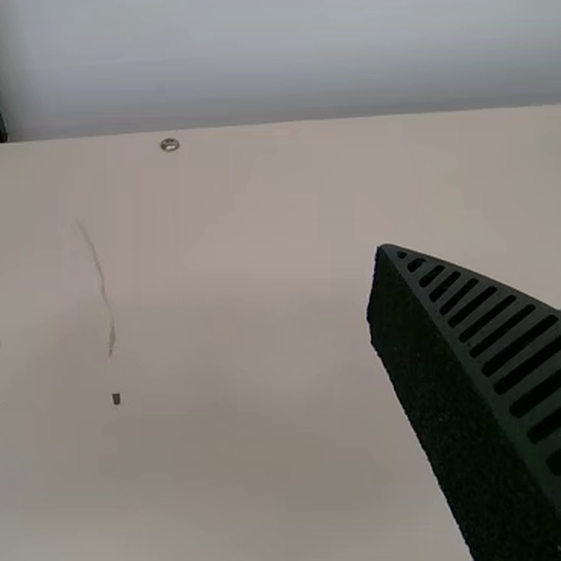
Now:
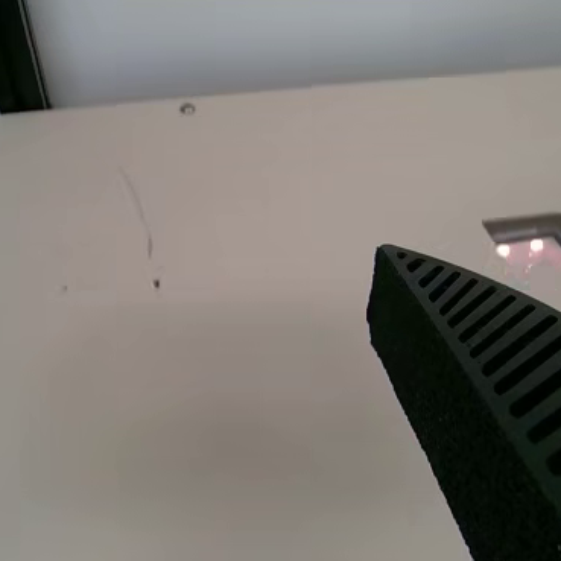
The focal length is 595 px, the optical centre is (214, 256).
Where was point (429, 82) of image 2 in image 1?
[457, 118]
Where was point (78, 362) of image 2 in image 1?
[4, 518]
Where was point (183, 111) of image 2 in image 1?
[163, 147]
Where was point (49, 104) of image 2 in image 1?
[0, 136]
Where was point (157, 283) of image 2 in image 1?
[119, 394]
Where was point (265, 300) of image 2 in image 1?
[260, 422]
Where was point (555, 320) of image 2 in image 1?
on the gripper
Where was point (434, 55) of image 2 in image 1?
[460, 84]
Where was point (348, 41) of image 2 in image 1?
[361, 67]
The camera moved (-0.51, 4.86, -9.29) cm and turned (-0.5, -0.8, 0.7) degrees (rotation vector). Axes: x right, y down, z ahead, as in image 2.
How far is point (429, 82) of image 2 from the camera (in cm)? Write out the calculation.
Match in image 1: (457, 118)
Lens distortion: small
With the camera's turn undone = (457, 118) rotated by (0.5, 0.8, -0.7) degrees = (466, 109)
Shift in x = 466 - 429 = 37 px
Pixels from centre = 466 - 214 = 252 px
Depth = (focal length * move right - pixels from centre * move ahead) / shift = (595 * (-0.51) - 252 * (-9.29)) / 37 = (-303.45 - (-2341.08)) / 37 = 2037.63 / 37 = 55.1 cm
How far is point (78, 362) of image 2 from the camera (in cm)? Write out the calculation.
Match in image 1: (4, 518)
Lens distortion: small
With the camera's turn undone = (4, 518) rotated by (0.5, 0.8, -0.7) degrees = (17, 513)
Shift in y = 513 - 362 = 151 px
Pixels from centre = 513 - 256 = 257 px
Depth = (focal length * move down - pixels from centre * move ahead) / shift = (595 * 4.86 - 257 * (-9.29)) / 151 = (2891.7 - (-2387.53)) / 151 = 5279.23 / 151 = 35.0 cm
